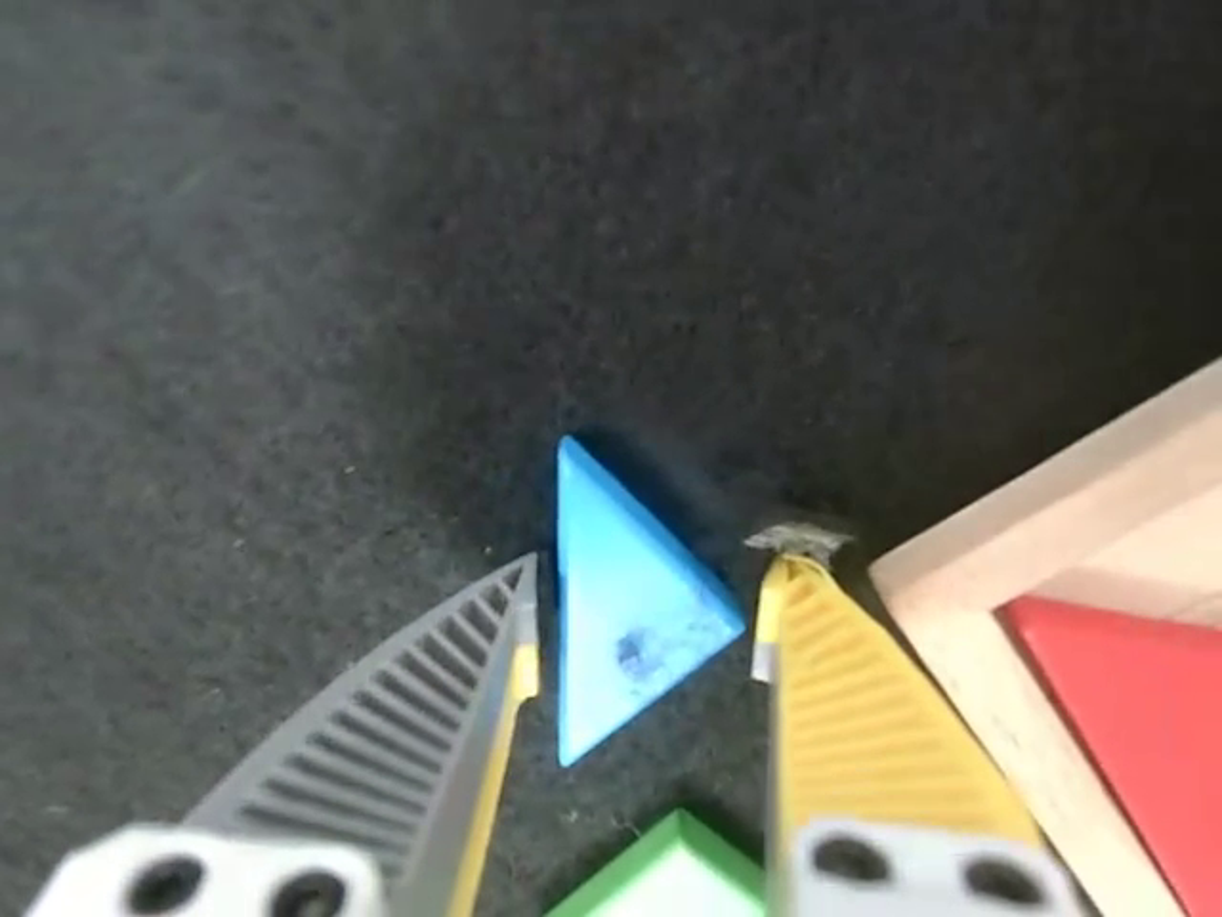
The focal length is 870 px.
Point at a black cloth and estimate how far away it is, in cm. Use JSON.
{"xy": [287, 287], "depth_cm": 10.8}
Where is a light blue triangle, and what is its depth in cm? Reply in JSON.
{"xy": [621, 612], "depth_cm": 11.3}
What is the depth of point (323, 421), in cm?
11.5
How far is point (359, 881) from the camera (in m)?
0.070
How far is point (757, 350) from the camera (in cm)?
10.9
